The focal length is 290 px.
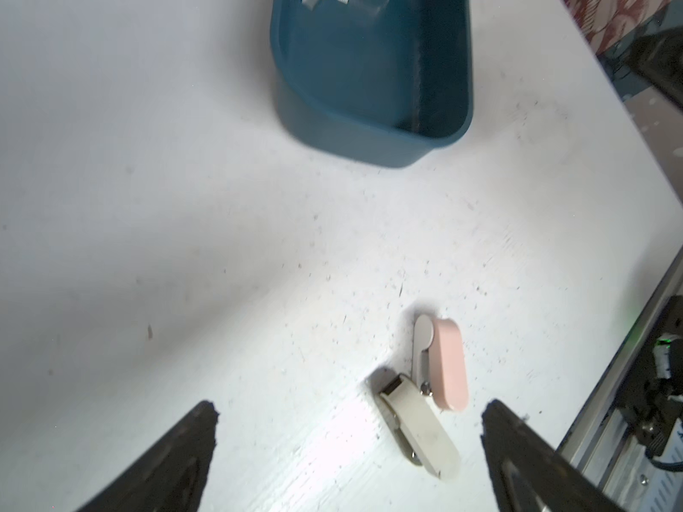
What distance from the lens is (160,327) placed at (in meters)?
0.194

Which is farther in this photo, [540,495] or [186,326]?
[186,326]

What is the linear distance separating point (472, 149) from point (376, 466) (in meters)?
0.300

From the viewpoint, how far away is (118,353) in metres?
0.185

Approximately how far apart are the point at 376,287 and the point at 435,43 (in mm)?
237

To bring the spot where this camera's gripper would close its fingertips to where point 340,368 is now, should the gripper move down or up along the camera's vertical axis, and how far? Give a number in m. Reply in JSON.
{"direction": "down", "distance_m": 0.033}

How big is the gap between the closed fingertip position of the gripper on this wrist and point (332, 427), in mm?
140

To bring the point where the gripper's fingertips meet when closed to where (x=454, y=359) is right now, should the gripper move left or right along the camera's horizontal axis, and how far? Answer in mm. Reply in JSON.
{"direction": "right", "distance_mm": 85}

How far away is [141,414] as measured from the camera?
18.3 centimetres

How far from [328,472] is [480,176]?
296 millimetres

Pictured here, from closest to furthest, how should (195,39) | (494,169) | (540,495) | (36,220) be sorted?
(540,495), (36,220), (195,39), (494,169)

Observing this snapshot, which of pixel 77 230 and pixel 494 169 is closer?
pixel 77 230

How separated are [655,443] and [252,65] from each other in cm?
53.9

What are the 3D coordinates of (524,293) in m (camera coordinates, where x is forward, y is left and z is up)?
(0.300, -0.193, -0.037)

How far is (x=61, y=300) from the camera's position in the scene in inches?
7.10

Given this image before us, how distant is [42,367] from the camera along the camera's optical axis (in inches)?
6.78

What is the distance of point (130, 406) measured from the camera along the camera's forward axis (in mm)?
182

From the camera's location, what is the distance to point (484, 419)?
9.4 centimetres

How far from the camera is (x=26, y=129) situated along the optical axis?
19.0 cm

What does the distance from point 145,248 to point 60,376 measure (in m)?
0.082

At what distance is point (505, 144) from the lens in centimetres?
33.4

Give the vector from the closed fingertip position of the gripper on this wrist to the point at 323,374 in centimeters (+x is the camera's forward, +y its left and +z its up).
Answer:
(12.6, 1.5, -3.5)

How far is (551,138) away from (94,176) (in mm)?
478

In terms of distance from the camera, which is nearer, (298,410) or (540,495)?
(540,495)

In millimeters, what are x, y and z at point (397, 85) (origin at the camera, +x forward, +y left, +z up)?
(293, -58, 165)

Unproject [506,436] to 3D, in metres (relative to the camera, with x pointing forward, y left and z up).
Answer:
(0.081, -0.047, -0.047)

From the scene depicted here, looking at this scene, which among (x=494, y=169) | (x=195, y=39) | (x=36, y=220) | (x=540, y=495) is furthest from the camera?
(x=494, y=169)
